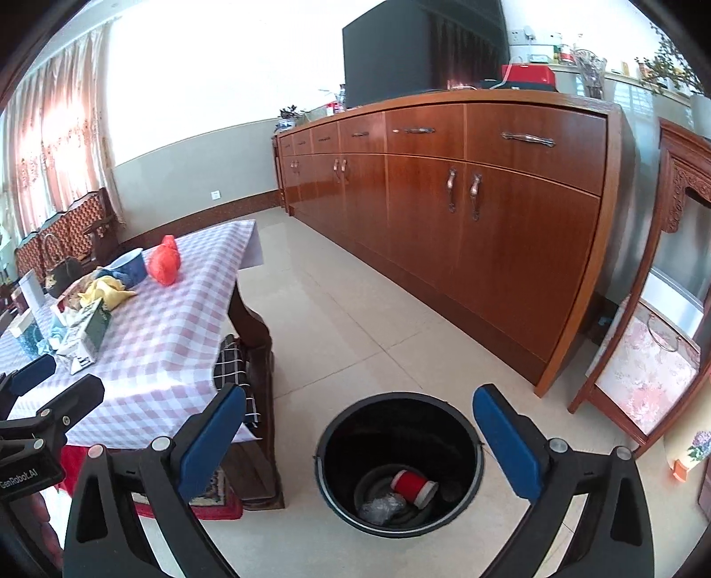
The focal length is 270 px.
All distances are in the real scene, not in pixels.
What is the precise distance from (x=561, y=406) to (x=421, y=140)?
36.02 inches

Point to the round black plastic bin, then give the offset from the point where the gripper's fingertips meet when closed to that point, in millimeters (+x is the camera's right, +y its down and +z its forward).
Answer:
[400,463], offset (92, 312, 404)

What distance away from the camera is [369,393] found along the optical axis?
2.392 ft

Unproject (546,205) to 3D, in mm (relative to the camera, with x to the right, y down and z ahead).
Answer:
(423, -228, 476)

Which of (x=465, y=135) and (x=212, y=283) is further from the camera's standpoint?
(x=465, y=135)

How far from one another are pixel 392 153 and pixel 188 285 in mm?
835

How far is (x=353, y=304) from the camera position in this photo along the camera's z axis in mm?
1092

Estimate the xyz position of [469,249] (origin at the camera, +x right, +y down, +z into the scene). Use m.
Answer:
(0.325, -0.168, 0.747)

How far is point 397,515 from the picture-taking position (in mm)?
433

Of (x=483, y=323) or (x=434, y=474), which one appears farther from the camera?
(x=483, y=323)

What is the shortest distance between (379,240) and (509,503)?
1.076 metres

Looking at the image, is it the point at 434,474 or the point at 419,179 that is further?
the point at 419,179

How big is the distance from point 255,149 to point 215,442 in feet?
9.580

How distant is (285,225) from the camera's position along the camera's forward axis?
210.7 centimetres

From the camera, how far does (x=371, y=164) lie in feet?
3.311

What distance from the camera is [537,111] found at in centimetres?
38.2

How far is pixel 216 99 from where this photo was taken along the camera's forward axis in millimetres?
1809

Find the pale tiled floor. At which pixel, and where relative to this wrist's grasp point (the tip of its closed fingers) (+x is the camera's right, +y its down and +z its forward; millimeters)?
(355, 337), offset (-11, 70, 800)

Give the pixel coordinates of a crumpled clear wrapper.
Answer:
(381, 507)

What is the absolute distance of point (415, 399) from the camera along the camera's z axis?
0.423 metres
